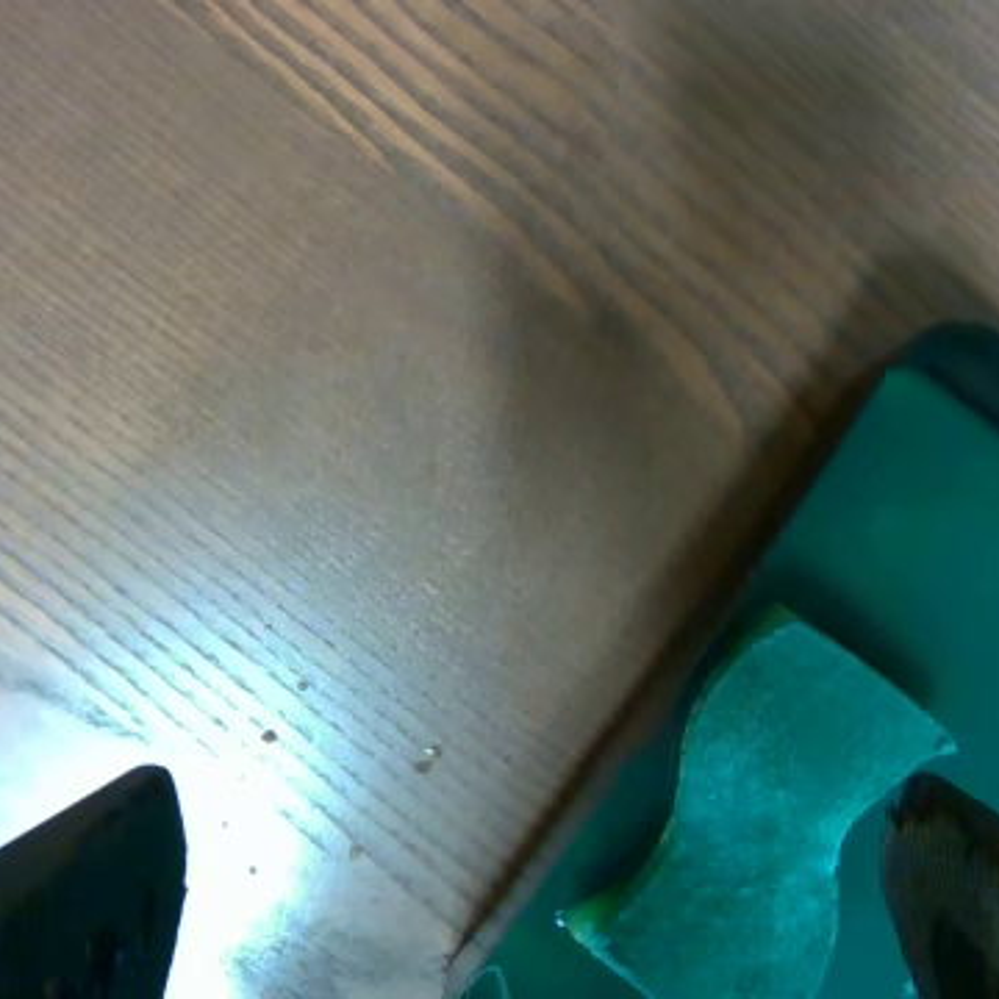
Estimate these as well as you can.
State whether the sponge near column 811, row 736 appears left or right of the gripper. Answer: right
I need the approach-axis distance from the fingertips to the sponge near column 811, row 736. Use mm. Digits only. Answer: 133
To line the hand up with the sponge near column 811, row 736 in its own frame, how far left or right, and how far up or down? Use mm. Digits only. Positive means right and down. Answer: [80, 104]
